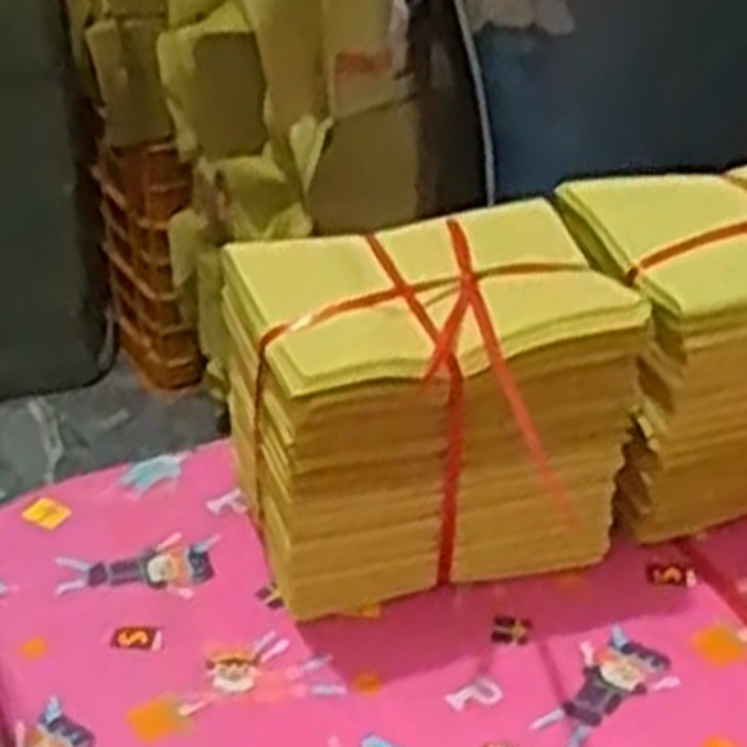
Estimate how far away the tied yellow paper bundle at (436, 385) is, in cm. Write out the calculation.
Endpoints: (227, 405), (637, 405)
Physical span: about 19.4 cm
Span in pixels = 637 - 227 = 410 px
Focal length: about 1460 px
Distance from the camera = focal length * physical span / span in pixels = 1460 * 19.4 / 410 = 69.1 cm
